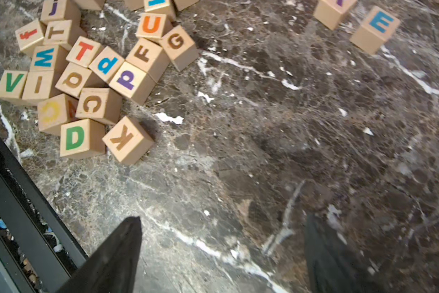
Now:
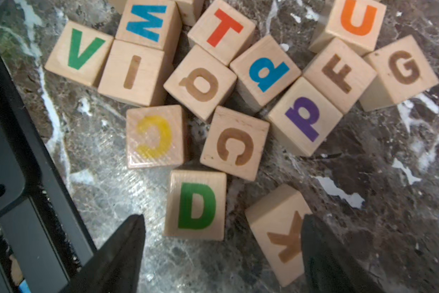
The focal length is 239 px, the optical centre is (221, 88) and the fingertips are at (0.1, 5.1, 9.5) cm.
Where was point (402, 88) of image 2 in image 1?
[175, 51]
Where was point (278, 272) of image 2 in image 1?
[118, 156]
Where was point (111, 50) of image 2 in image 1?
[27, 77]
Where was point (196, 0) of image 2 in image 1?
[70, 41]
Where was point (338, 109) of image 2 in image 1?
[143, 71]
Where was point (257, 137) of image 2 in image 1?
[102, 96]
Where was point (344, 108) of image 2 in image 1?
[145, 69]
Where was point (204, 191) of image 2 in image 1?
[78, 129]
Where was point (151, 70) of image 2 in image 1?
[48, 81]
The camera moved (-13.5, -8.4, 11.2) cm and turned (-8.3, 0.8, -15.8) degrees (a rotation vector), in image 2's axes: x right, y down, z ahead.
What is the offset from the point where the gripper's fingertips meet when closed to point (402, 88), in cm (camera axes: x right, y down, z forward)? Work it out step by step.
In image 1: (175, 51)
Lens distortion: small
Without the rotation = (175, 51) rotated by (8.3, -0.8, 15.8) degrees = (187, 3)
Disparity in x = 187 - 402 = -215 px
Pixels from centre = 187 - 221 = -34 px
Depth = (focal length * move right - pixels from centre * move ahead) / disparity = (239 * (-13.5) - (-34) * 11.2) / (-215) = (-3226.5 - (-380.8)) / (-215) = -2845.7 / (-215) = 13.2 cm
Right of the camera = (x - centre x) * depth / focal length = (402 - 221) * 13.2 / 239 = 10.0 cm
Down from the camera = (y - centre y) * depth / focal length = (88 - 88) * 13.2 / 239 = 0.0 cm
Offset = (right, down, depth) - fingertips = (10.0, 0.0, 13.2) - (0.1, 5.1, 9.5) = (9.9, -5.1, 3.7) cm
Between the fingers? no
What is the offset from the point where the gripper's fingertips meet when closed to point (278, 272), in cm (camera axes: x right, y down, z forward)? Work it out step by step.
In image 1: (118, 156)
Lens distortion: small
Without the rotation = (118, 156) rotated by (8.3, -0.8, 15.8) degrees = (107, 90)
Disparity in y = 90 - 272 = -182 px
Pixels from centre = 90 - 88 = 2 px
Depth = (focal length * move down - pixels from centre * move ahead) / disparity = (239 * (-8.4) - 2 * 11.2) / (-182) = (-2007.6 - 22.4) / (-182) = -2030 / (-182) = 11.2 cm
Right of the camera: about 2.7 cm
Down from the camera: about 8.0 cm
Offset = (right, down, depth) - fingertips = (2.7, 8.0, 11.2) - (0.1, 5.1, 9.5) = (2.6, 2.9, 1.7) cm
Between the fingers? no
